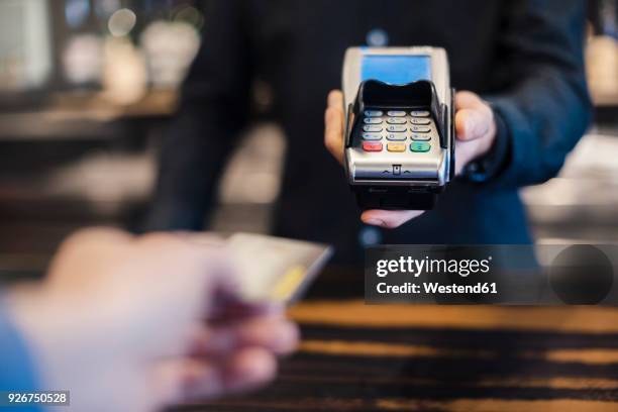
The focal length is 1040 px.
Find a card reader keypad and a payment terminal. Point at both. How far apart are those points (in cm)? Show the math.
Card reader keypad: pixel (398, 130), depth ≈ 82.5 cm
Payment terminal: pixel (398, 125), depth ≈ 83.0 cm
Gap across the image ≈ 0.4 cm
Depth gap = 83.0 - 82.5 = 0.5 cm
Total distance = sqrt(gap across the image^2 + depth gap^2) = sqrt(0.4^2 + 0.5^2) = 0.6 cm
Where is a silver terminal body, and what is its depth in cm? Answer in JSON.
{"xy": [393, 120], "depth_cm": 83.3}
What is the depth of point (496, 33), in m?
1.20
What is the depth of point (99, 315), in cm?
74.6
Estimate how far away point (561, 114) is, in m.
1.06
